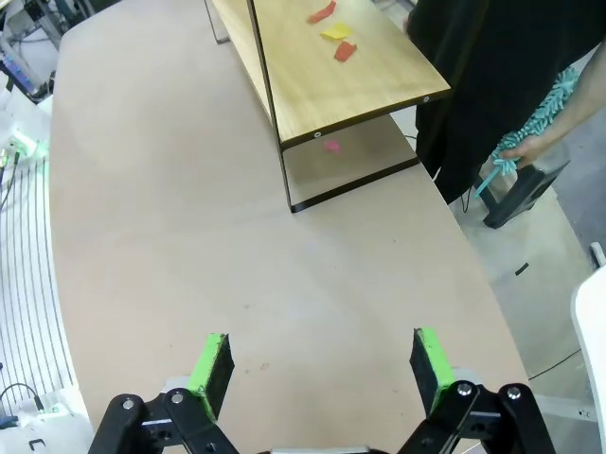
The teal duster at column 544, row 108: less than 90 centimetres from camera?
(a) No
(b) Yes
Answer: b
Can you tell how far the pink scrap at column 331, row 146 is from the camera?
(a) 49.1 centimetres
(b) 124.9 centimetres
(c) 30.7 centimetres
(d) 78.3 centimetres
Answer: a
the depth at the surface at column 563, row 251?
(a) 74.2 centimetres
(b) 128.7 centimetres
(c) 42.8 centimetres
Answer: b
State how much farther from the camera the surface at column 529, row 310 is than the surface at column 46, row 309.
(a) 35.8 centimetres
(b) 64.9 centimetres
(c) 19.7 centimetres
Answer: b
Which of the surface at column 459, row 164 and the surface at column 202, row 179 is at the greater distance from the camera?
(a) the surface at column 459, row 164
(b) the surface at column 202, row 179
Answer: a
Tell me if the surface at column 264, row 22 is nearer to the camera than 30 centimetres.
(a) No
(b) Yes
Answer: a
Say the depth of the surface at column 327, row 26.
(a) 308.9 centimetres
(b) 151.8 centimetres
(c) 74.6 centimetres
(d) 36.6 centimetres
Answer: d
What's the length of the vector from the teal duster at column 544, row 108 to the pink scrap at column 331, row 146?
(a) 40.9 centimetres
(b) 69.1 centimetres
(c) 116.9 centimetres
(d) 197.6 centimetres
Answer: a
